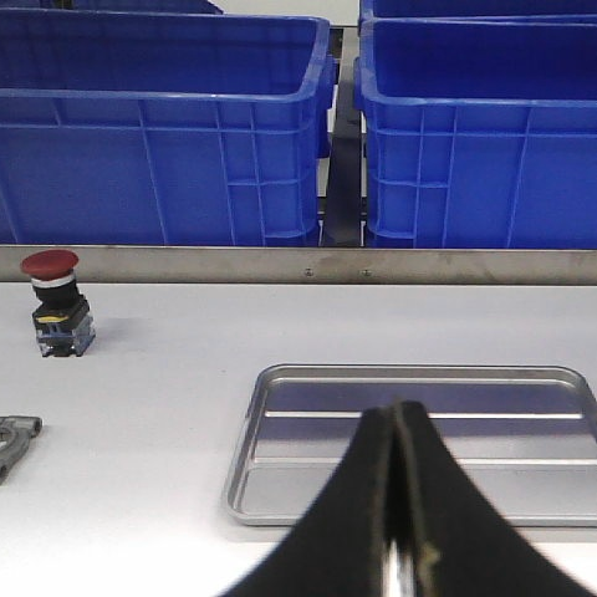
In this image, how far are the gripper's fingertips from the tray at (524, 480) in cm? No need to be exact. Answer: 27 cm from the fingertips.
